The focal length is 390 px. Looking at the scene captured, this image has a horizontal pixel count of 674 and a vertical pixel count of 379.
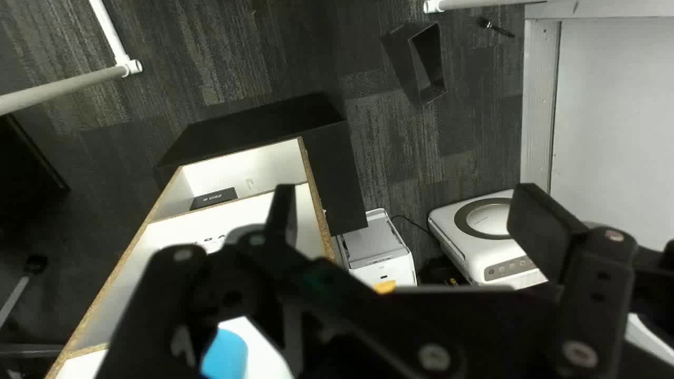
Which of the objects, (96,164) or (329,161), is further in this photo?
(96,164)

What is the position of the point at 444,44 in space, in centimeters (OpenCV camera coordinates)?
(41.5, -57.7, 152.1)

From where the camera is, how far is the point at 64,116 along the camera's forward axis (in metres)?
1.409

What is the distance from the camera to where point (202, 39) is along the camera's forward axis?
138.4 centimetres

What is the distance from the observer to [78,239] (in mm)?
1579

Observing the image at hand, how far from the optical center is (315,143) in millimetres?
1027

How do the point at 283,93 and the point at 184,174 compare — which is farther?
the point at 283,93

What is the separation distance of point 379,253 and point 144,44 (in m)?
1.117

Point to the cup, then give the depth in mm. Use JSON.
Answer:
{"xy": [226, 355], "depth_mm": 401}

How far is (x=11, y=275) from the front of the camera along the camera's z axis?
5.211ft

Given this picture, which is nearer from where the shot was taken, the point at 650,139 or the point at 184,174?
the point at 184,174

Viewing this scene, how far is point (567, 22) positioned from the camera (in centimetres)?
155.1

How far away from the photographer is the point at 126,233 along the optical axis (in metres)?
1.598

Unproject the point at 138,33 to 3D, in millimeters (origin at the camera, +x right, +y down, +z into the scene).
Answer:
(-698, -549, 1347)

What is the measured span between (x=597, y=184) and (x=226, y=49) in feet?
5.122

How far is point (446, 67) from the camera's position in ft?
5.092

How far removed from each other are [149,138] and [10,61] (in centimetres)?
48.9

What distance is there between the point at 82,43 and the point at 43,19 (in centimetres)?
12.7
